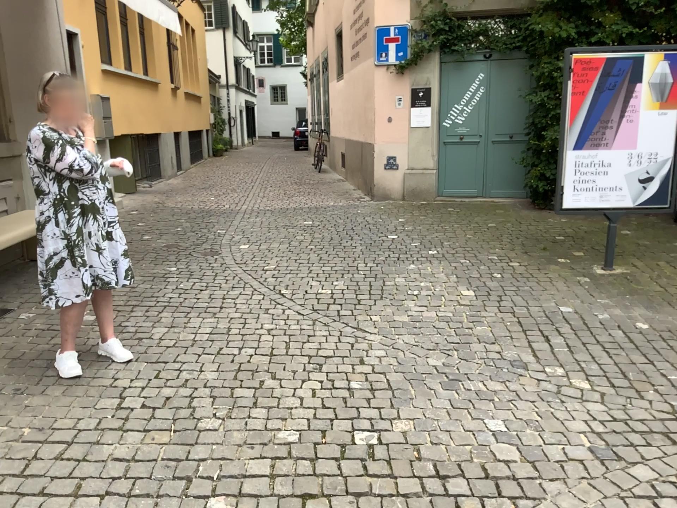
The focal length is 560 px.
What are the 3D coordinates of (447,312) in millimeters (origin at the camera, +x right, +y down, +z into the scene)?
(857, 435, 4215)

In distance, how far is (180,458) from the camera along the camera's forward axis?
7.76 feet

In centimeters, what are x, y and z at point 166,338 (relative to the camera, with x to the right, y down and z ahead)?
(-108, 55, 364)

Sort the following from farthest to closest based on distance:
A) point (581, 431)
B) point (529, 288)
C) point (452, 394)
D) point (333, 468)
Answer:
1. point (529, 288)
2. point (452, 394)
3. point (581, 431)
4. point (333, 468)

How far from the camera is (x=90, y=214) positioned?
116 inches

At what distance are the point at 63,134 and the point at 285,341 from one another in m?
1.78

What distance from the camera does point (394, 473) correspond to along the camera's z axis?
231 cm

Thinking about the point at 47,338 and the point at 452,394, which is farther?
the point at 47,338

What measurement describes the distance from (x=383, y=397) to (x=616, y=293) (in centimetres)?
273

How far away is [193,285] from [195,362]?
155cm

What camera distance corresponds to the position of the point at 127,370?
125 inches

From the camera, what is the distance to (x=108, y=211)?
3.04 m

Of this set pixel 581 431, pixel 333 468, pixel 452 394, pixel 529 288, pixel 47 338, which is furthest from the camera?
pixel 529 288

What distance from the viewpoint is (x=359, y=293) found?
4.65 meters

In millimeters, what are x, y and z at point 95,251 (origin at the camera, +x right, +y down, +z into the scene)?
(-1260, -15, 2975)

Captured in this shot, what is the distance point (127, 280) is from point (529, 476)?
2.29 metres

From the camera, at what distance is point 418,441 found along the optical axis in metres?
2.55

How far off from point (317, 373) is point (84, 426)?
4.04ft

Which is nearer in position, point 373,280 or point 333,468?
point 333,468

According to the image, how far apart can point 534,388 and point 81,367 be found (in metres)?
2.52

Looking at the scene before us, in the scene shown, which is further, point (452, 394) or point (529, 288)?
point (529, 288)

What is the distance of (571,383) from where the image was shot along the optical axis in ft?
10.3

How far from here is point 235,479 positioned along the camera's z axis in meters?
2.24
